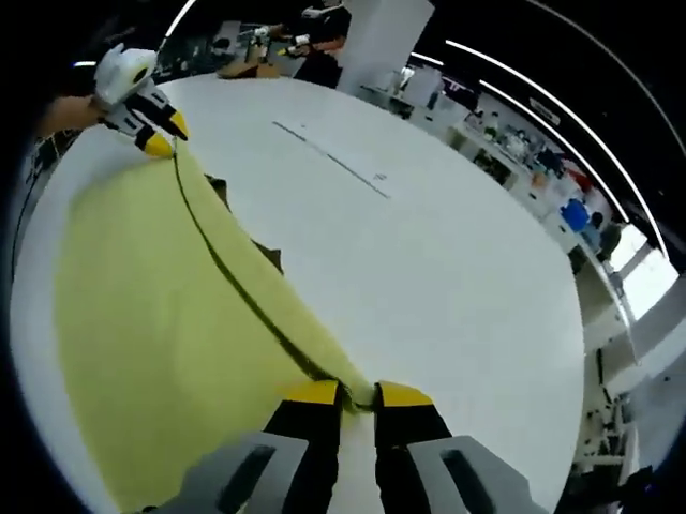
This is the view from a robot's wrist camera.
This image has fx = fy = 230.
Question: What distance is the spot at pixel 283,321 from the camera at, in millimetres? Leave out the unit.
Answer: 124

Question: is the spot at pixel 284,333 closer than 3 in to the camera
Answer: no

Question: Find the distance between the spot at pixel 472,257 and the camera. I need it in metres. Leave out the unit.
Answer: 0.254

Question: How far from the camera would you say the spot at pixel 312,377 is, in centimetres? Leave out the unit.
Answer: 11.3

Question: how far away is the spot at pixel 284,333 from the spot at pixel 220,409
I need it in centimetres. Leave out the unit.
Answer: 5.8

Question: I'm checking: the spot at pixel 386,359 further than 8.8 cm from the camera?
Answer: yes

